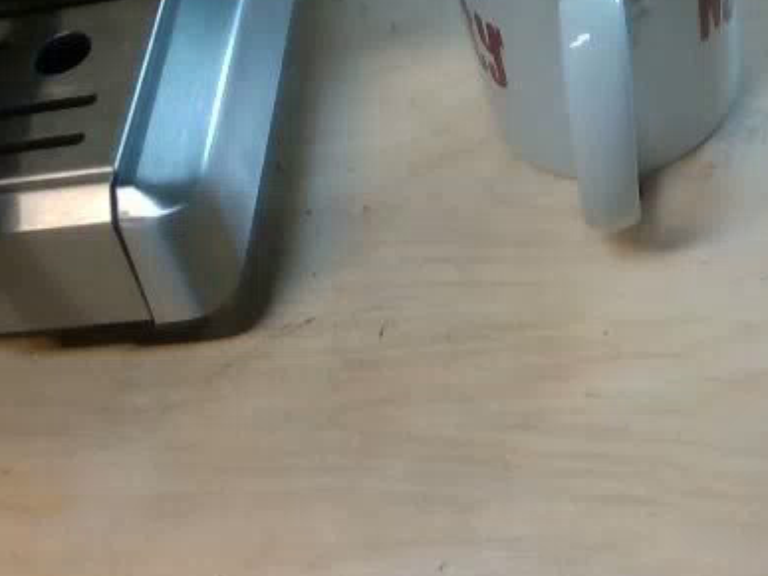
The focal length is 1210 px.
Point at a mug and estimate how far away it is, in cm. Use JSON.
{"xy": [602, 10], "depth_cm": 29.8}
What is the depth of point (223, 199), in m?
0.351
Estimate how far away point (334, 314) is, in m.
0.369
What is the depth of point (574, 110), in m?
0.310
